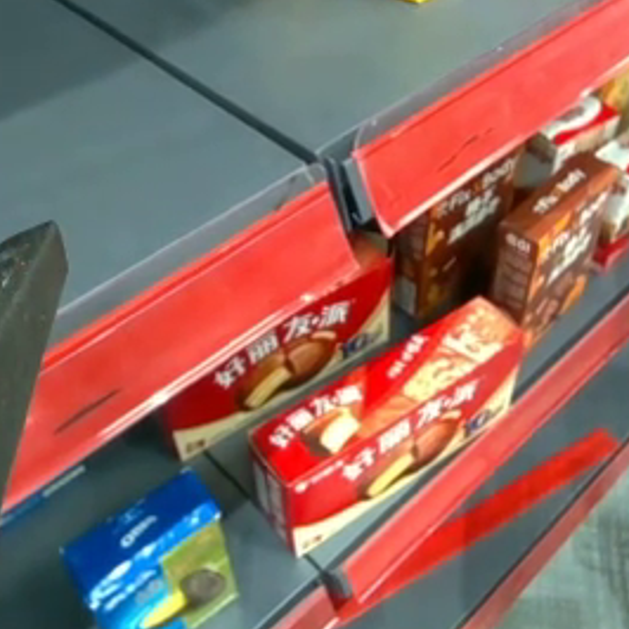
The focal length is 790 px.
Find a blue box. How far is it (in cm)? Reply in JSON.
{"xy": [150, 566], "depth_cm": 48.6}
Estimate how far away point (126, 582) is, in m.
0.48
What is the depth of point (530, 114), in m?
0.36
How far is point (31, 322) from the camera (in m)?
0.11
